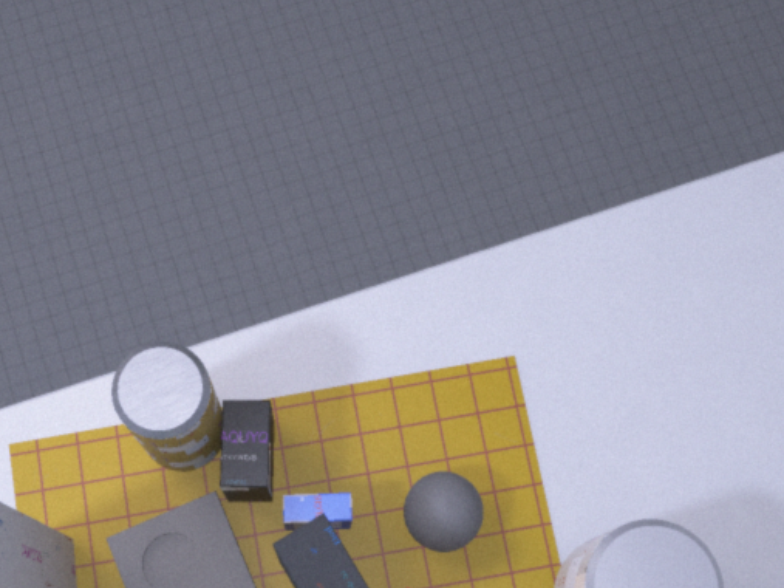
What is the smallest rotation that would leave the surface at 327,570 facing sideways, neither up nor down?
90 degrees
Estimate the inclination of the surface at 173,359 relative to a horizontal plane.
1 degree
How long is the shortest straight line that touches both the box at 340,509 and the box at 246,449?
0.008 m
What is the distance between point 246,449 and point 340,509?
0.066 m
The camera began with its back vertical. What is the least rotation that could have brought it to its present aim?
75 degrees
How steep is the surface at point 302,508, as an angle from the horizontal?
0 degrees
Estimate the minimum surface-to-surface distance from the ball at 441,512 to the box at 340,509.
0.032 m
